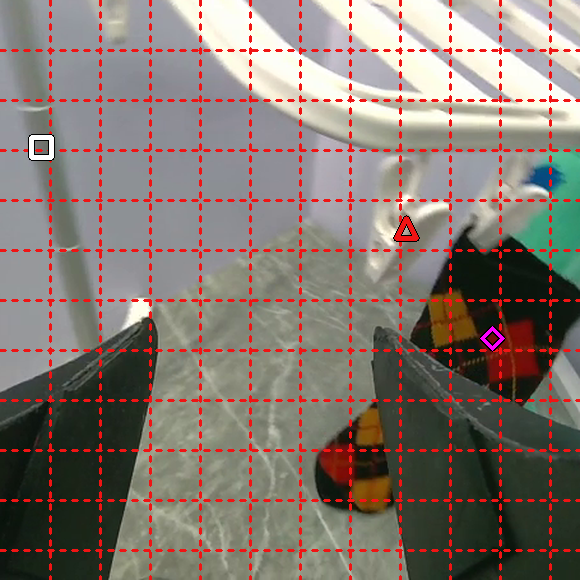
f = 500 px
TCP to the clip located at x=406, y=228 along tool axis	5 cm.
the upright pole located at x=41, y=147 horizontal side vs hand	Left.
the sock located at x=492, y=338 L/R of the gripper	Right.
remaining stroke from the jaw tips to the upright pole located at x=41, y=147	23 cm.
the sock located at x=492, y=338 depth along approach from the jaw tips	6 cm.
